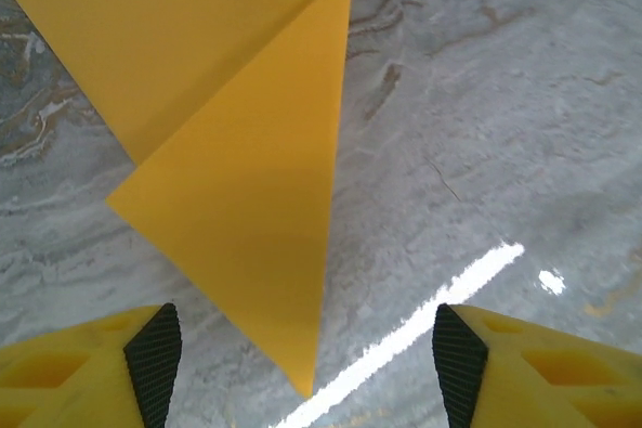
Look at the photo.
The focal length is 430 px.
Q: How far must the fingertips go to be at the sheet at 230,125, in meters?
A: 0.055 m
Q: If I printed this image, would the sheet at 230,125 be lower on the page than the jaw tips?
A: no
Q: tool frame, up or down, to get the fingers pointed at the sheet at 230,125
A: up
